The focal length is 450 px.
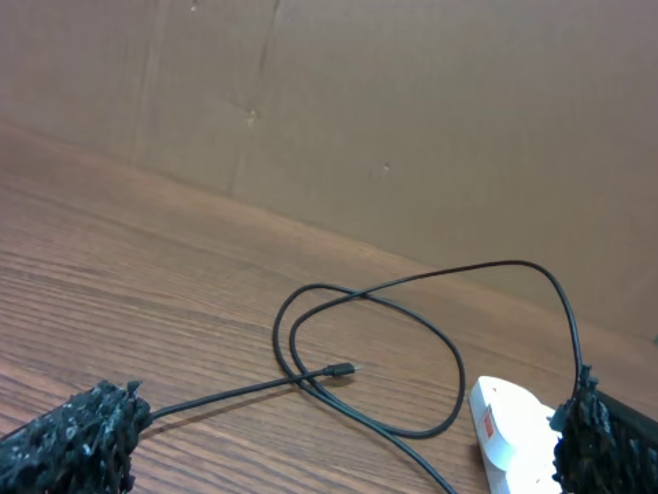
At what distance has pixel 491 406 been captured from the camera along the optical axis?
0.33m

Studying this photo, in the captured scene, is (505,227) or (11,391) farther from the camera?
(505,227)

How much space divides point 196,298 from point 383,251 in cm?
29.6

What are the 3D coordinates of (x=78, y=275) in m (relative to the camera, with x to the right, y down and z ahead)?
(-0.218, 0.025, 0.399)

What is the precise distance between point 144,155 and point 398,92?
1.190 feet

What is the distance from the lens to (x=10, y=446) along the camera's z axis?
68mm

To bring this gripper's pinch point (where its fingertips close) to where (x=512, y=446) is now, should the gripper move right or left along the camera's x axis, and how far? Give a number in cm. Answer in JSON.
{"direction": "right", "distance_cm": 12.1}

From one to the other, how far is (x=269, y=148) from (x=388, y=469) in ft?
1.43

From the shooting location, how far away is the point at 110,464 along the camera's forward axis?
0.286 ft

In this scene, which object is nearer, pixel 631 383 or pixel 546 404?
pixel 546 404

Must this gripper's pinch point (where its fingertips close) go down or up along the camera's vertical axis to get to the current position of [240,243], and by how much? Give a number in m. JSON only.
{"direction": "up", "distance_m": 0.039}

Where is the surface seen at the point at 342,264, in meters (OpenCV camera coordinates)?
(0.017, 0.022, 0.567)

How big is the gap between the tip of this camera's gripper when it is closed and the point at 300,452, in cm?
23.7

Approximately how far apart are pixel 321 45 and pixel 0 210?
393mm

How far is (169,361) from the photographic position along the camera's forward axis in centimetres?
34.3

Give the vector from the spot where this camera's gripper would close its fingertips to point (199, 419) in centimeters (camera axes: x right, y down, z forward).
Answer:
(-9.3, 8.2, 21.2)

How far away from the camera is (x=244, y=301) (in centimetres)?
43.7

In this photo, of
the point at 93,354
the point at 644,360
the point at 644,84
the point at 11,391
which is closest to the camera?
the point at 11,391

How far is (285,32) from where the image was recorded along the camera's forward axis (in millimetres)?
555

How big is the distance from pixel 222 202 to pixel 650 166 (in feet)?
1.87

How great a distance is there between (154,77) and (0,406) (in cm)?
45.5

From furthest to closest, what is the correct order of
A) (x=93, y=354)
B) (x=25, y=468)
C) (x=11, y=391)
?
(x=93, y=354), (x=11, y=391), (x=25, y=468)

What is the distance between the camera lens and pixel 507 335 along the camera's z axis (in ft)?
1.75

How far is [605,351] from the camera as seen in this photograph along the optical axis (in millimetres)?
574

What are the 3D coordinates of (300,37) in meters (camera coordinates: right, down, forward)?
(-0.034, -0.261, 0.555)

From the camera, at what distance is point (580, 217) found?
589 mm

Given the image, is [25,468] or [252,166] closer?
[25,468]
